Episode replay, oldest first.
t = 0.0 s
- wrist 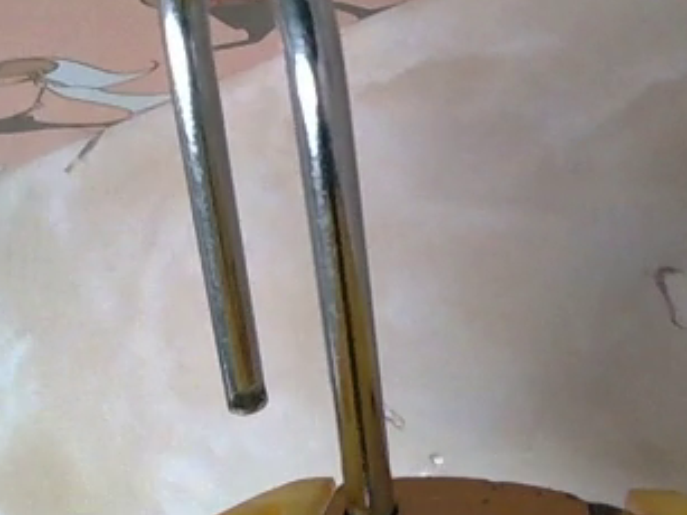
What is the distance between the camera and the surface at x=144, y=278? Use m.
0.157
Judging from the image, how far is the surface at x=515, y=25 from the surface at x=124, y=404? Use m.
0.095
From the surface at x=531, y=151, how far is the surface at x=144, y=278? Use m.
0.074
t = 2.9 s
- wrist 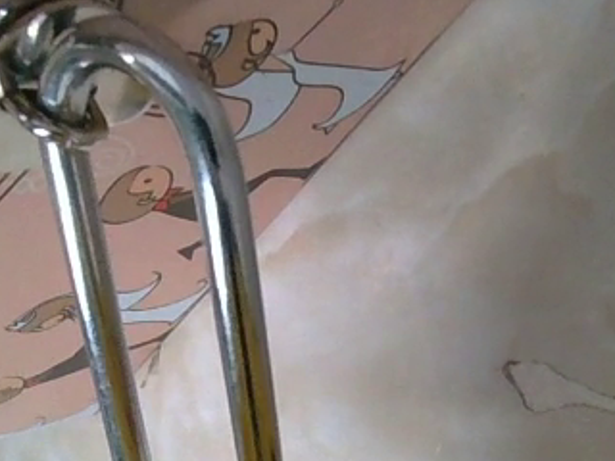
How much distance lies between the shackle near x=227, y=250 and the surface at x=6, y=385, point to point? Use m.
0.091
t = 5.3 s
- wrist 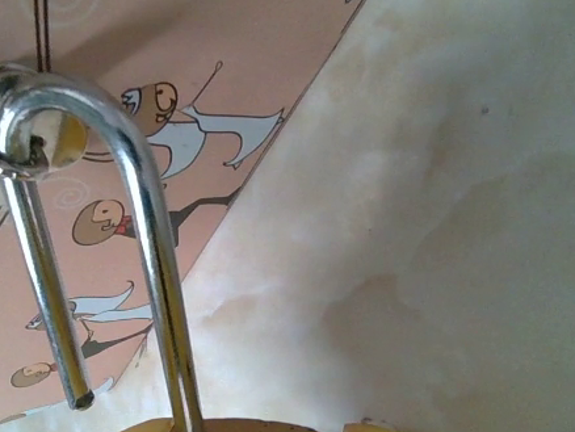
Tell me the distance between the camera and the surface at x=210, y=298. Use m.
0.128
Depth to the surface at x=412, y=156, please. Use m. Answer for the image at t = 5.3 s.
0.089
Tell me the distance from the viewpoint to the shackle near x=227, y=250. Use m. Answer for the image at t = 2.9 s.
0.074
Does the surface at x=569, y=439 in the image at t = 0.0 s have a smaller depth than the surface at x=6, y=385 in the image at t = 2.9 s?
yep
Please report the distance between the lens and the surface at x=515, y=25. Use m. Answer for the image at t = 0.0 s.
0.114
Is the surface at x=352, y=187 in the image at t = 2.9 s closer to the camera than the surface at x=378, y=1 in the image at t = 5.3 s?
nope
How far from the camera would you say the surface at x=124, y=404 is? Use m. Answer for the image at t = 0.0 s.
0.161
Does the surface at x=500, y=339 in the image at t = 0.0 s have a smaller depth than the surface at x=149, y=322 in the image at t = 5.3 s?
yep
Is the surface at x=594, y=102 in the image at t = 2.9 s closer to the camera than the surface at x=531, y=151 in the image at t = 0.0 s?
yep
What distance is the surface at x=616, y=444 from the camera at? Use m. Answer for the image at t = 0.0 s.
0.110
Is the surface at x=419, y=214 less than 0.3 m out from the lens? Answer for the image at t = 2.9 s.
yep
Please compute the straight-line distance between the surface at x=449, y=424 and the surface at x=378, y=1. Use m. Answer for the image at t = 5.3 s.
0.072
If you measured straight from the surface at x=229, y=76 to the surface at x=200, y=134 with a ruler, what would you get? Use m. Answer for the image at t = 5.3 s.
0.013
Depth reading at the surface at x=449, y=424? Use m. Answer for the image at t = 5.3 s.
0.086
